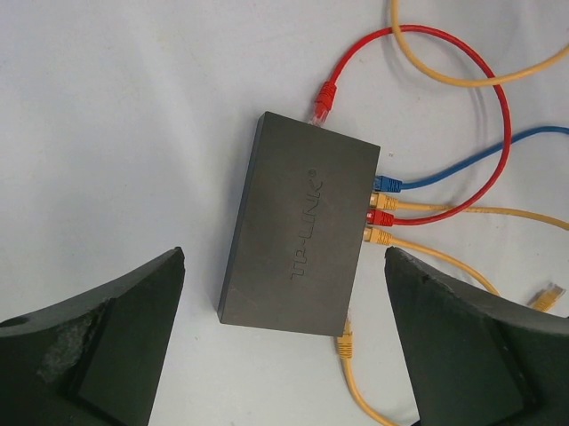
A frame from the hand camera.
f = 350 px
Range to the red plug at (x=325, y=93) in mm? A rough figure will do. Number only.
Answer:
280
How far should the jaws open to grab the switch at (x=302, y=235) in mm? A rough figure will do. Number only.
Answer:
100
What's the depth to the yellow plug at (x=345, y=342) in mm? A rough figure will do. Number only.
Answer:
292
The switch at (x=302, y=235) — depth in mm? A rough figure will do. Number only.
Answer:
262
From end to end, how long is the switch at (x=302, y=235) in mm? A rough figure will do. Number only.
Answer:
154
